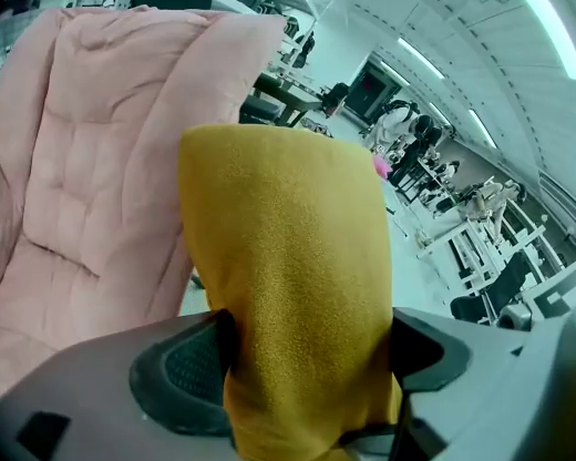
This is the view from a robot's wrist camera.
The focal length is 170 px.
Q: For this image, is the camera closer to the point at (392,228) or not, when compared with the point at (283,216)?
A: nope
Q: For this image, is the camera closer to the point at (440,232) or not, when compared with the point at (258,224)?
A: nope
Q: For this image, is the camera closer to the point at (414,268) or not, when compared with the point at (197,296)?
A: nope
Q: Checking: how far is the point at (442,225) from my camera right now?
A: 5.7 ft
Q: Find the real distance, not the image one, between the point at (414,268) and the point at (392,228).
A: 1.9 ft
